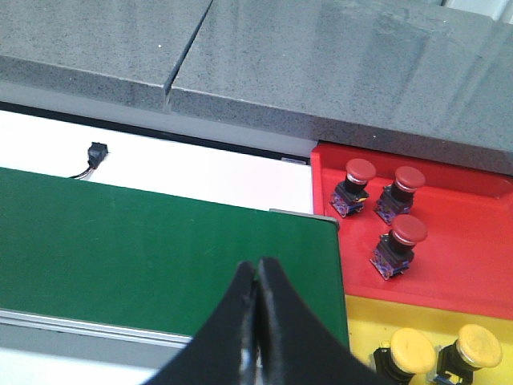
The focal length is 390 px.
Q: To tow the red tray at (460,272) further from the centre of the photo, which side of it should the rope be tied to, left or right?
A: Right
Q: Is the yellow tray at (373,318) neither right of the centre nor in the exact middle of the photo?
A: No
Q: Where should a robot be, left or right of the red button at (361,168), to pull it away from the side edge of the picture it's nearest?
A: Left
